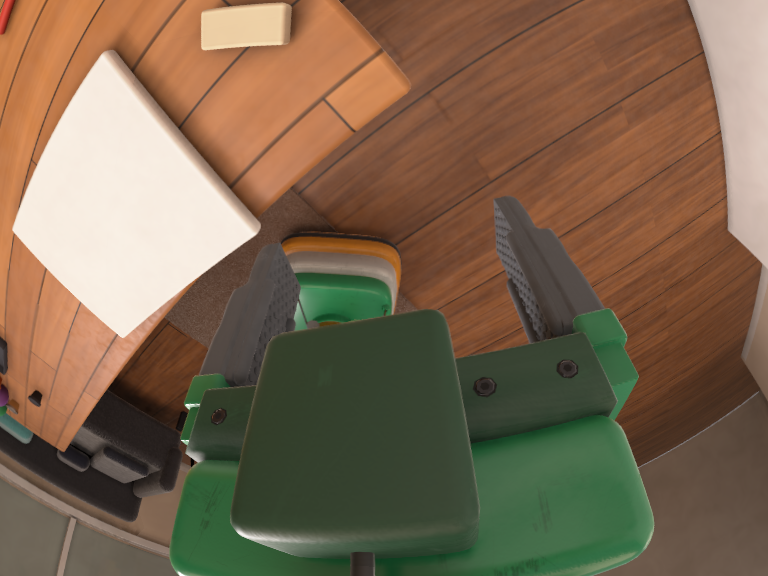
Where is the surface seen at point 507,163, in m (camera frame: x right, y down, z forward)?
(0.429, -0.433, 1.131)

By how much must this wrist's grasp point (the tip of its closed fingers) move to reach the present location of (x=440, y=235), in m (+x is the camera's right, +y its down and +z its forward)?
(0.211, -0.179, 1.162)

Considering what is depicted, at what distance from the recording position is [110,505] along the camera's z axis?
1730 millimetres

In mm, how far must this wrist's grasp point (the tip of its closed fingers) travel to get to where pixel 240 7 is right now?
261

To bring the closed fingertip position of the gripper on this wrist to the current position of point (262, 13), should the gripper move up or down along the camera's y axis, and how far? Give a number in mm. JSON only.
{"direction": "up", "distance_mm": 213}

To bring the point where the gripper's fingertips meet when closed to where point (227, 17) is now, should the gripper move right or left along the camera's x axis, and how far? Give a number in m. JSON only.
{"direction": "left", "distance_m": 0.138}

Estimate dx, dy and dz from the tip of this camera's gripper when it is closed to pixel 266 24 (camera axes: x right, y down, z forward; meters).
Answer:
(-0.103, -0.205, 0.075)

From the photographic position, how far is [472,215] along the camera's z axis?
126.5cm

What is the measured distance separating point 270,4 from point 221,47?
0.191ft

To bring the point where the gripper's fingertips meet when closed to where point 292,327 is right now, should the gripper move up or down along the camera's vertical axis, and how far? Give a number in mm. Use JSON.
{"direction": "down", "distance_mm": 36}

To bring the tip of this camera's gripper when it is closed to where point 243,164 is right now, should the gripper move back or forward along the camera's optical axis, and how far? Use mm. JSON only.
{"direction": "forward", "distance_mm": 186}

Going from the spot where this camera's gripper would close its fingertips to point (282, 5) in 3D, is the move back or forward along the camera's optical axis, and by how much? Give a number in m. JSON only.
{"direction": "forward", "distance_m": 0.066}

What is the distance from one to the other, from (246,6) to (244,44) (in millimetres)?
36

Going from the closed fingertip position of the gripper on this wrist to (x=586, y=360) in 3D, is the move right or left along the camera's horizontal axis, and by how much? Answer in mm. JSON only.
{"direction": "right", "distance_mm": 39}

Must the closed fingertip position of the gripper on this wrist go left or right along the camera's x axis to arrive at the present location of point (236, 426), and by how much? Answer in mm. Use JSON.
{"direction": "left", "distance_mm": 36}

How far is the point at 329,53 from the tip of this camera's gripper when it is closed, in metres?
0.237

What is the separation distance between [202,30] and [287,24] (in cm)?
7.8

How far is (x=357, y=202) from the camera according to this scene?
1221 mm

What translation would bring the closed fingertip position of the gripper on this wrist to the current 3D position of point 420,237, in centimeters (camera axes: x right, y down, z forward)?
(13.5, -17.1, 116.5)

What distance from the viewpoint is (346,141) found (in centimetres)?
107.6
